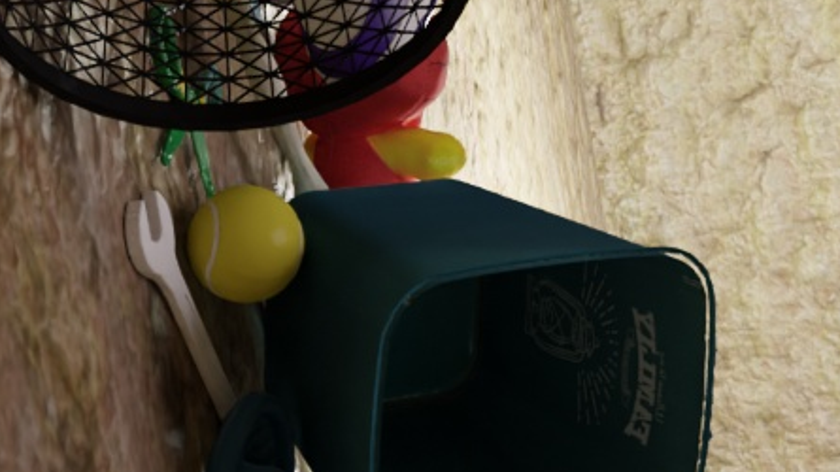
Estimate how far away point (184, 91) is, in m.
0.983
